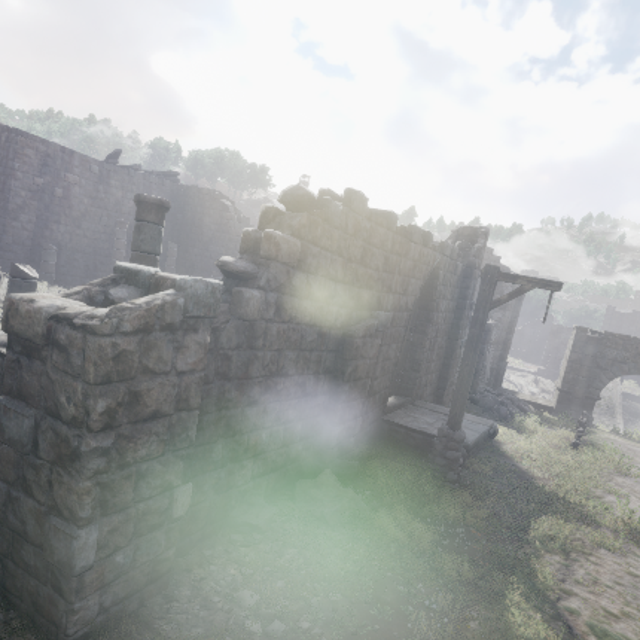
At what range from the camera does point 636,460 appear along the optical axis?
52.5 feet

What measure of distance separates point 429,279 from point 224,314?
28.9 ft

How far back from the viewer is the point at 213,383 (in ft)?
19.5

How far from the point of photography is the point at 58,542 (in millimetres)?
4235

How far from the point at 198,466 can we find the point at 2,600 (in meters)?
2.35

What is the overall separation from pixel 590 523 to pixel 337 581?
19.5ft

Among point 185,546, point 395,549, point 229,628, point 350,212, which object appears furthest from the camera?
point 350,212

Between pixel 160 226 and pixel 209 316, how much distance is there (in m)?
4.04

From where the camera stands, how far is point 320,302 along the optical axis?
7.97m

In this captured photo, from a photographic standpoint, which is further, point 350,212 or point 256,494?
point 350,212

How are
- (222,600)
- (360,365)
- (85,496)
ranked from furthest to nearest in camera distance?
(360,365) > (222,600) > (85,496)

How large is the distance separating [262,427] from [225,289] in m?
2.19

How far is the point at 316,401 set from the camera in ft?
28.3

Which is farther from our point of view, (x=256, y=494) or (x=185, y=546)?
(x=256, y=494)

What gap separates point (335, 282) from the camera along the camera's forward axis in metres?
8.28

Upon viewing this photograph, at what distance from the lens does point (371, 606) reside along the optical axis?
573 centimetres

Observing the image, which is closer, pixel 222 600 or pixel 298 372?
pixel 222 600

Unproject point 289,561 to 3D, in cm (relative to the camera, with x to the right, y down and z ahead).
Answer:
(-40, 319, 607)

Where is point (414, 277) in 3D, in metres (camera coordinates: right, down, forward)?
(2.35, -1.02, 11.89)

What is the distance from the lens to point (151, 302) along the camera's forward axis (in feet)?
14.7

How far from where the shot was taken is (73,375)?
4.22 m

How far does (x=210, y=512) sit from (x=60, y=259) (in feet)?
73.4

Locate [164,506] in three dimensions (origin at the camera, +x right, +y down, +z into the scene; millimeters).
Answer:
(-1680, 2031, 5043)
